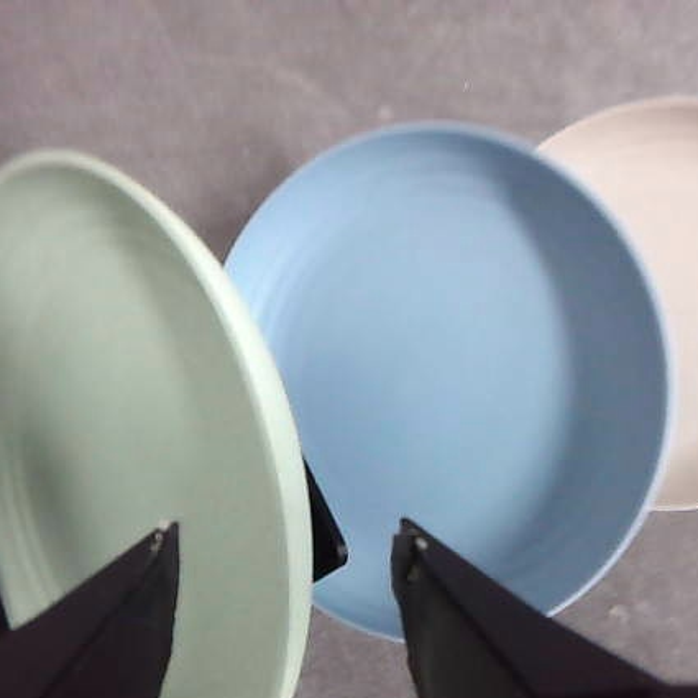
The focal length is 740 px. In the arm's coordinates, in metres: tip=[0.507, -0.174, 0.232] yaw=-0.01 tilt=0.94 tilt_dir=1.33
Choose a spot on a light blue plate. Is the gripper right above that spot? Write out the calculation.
Light blue plate: at (457, 312)
Spot straight below the gripper: (195, 650)
Offset right in the picture ~ 0.097 m
Offset up in the picture ~ 0.137 m
Picture right, in the arm's axes = (cos(yaw), sin(yaw)) = (cos(-0.01), sin(-0.01)) = (1.000, -0.010)
Picture up, in the arm's axes = (-sin(yaw), cos(yaw)) = (0.010, 1.000)
Move = offset right * picture right + offset up * picture up = 0.097 * (1.000, -0.010) + 0.137 * (0.010, 1.000) = (0.098, 0.136) m
Target = tip + move = (0.507, -0.174) + (0.098, 0.136) = (0.605, -0.038) m
Length of the move = sqrt(0.098**2 + 0.136**2) = 0.168 m
Lined up (within 0.02 m)? 0.168 >= 0.02, so no
